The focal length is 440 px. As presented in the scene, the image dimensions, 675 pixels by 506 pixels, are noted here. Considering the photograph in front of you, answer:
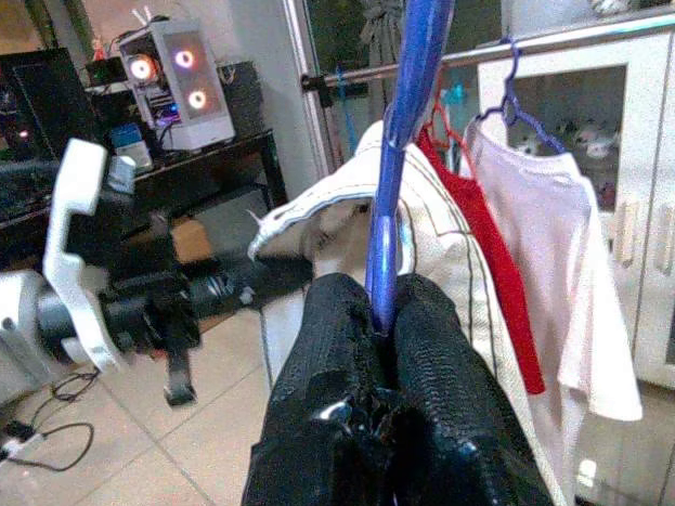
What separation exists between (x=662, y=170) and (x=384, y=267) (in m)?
1.019

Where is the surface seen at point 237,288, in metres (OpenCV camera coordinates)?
(-0.053, 0.019, 0.237)

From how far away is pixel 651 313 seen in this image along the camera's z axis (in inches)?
38.80

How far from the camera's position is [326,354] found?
0.066 m

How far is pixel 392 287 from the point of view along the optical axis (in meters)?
0.086

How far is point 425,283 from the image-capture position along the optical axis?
0.095 m

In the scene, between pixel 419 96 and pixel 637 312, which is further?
pixel 637 312

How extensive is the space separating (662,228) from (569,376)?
0.594m

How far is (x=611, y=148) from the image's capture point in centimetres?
96.3

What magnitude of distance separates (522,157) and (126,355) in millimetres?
486

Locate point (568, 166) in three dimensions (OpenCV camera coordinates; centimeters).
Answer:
(25.1, -9.4, 47.5)

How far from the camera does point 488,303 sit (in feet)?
0.484

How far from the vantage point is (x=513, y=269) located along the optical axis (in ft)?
1.772

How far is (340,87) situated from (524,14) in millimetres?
854

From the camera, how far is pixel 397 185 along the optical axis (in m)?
0.091

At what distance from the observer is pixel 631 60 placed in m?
0.820

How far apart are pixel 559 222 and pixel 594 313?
0.350ft

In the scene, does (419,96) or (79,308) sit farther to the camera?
(79,308)

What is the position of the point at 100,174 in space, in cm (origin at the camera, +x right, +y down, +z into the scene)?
(-10.4, -3.4, 19.1)

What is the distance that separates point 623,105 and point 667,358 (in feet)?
1.938

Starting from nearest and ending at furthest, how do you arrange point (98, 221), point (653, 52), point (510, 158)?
point (98, 221) → point (510, 158) → point (653, 52)

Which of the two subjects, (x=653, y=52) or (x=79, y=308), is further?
(x=653, y=52)

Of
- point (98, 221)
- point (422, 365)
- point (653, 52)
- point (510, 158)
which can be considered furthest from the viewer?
point (653, 52)
